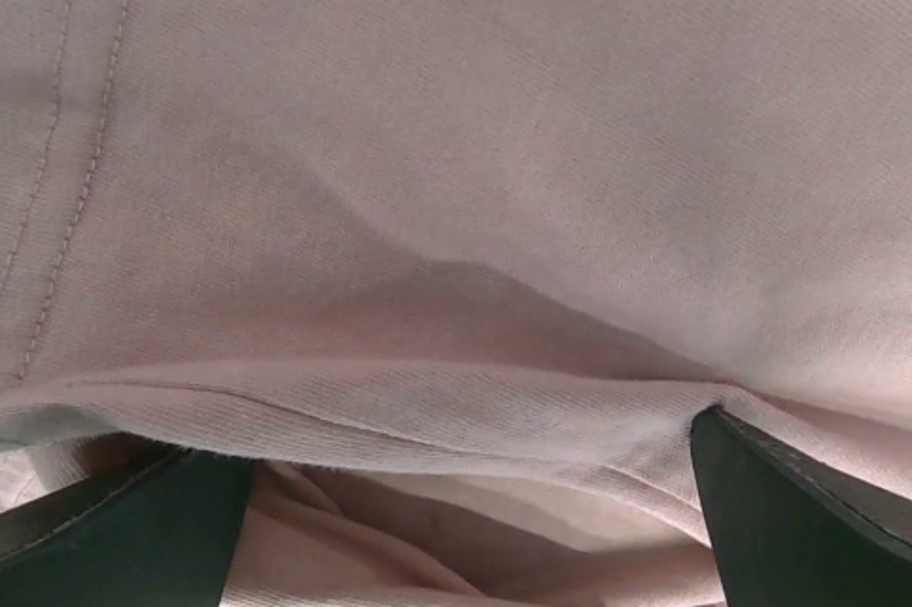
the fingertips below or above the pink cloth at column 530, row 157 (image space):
below
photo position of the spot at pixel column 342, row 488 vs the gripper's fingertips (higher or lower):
lower
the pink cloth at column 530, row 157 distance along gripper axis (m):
0.014
